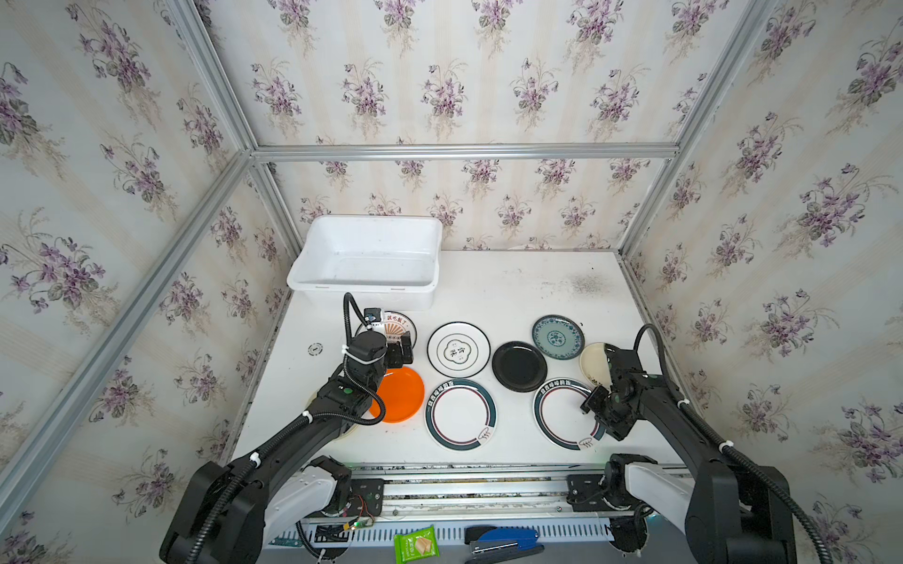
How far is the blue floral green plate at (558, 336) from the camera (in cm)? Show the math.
Opposite edges: (535, 322), (582, 351)
True size ≈ 15.3 cm
Size in pixels = √((582 − 535)² + (351 − 322)²) = 55 px
Focal length ≈ 340 px
Distance from the camera = focal length × true size ÷ size in pixels = 340 × 15.3 ÷ 55 = 94.6 cm
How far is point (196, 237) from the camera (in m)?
0.725
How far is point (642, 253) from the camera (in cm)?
121.2
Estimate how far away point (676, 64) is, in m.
0.847
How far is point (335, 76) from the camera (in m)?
0.889
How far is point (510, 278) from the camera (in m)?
1.172
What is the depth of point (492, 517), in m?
0.723
